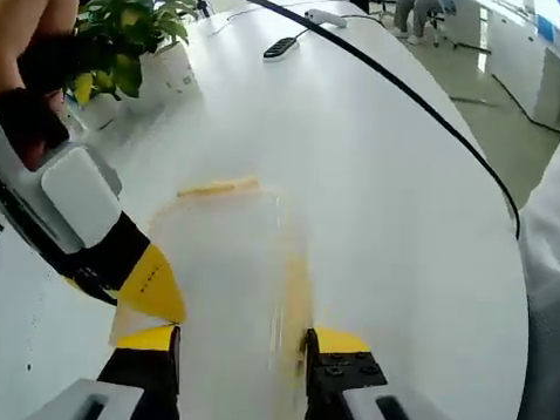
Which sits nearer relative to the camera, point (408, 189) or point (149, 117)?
point (408, 189)

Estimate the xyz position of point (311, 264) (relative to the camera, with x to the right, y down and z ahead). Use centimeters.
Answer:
(2.6, 4.4, 19.8)

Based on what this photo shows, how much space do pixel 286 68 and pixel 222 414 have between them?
1.684ft

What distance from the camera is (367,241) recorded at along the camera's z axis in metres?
0.198

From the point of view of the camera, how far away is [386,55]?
388mm

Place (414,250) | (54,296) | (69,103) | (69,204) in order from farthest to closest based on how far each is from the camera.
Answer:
(69,103), (54,296), (414,250), (69,204)

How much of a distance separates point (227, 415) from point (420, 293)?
17.2 centimetres

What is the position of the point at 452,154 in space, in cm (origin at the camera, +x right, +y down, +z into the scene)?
(19.7, -6.2, 22.4)

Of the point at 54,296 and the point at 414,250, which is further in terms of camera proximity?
the point at 54,296

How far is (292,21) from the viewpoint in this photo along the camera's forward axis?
2.176ft

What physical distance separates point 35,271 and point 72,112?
474mm

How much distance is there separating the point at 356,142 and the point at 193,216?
7.84 inches

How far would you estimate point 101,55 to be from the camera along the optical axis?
0.294 m

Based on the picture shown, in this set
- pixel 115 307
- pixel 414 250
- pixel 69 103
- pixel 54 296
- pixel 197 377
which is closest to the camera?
pixel 197 377

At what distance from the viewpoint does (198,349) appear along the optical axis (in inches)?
6.53

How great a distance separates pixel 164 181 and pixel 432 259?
0.321 m

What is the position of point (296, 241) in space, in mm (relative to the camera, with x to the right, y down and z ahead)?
(15, 27, 213)

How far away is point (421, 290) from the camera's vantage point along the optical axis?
16.3 centimetres

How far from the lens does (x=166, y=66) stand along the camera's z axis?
400mm

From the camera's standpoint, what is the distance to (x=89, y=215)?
6.1 centimetres

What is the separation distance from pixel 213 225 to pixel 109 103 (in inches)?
21.59

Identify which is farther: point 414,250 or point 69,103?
point 69,103

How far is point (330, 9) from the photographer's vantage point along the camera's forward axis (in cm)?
71.0
